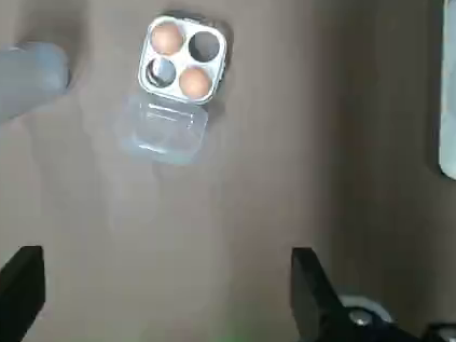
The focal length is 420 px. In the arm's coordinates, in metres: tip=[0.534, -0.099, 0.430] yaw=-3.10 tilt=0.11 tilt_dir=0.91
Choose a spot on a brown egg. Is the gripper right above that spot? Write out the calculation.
Brown egg: at (194, 80)
Going straight down, the gripper lands at: (213, 92)
Offset right in the picture ≈ -0.024 m
Offset up in the picture ≈ 0.016 m
Picture right, in the arm's axes = (cos(yaw), sin(yaw)) = (cos(-3.10), sin(-3.10)) = (-0.999, -0.042)
Picture up, in the arm's axes = (-sin(yaw), cos(yaw)) = (0.042, -0.999)
Move = offset right × picture right + offset up × picture up = -0.024 × (-0.999, -0.042) + 0.016 × (0.042, -0.999) = (0.025, -0.015) m
New position = tip + move = (0.534, -0.099) + (0.025, -0.015) = (0.559, -0.114) m
Length of the move = √(0.025² + (-0.015)²) = 0.029 m
Lined up (within 0.02 m)? 0.029 ≥ 0.02, so no
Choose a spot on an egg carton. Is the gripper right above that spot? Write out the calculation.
Egg carton: at (202, 52)
Going straight down, the gripper lands at: (213, 92)
Offset right in the picture ≈ -0.017 m
Offset up in the picture ≈ 0.050 m
Picture right, in the arm's axes = (cos(yaw), sin(yaw)) = (cos(-3.10), sin(-3.10)) = (-0.999, -0.042)
Picture up, in the arm's axes = (-sin(yaw), cos(yaw)) = (0.042, -0.999)
Move = offset right × picture right + offset up × picture up = -0.017 × (-0.999, -0.042) + 0.050 × (0.042, -0.999) = (0.019, -0.049) m
New position = tip + move = (0.534, -0.099) + (0.019, -0.049) = (0.553, -0.148) m
Length of the move = √(0.019² + (-0.049)²) = 0.053 m
Lined up (within 0.02 m)? 0.053 ≥ 0.02, so no
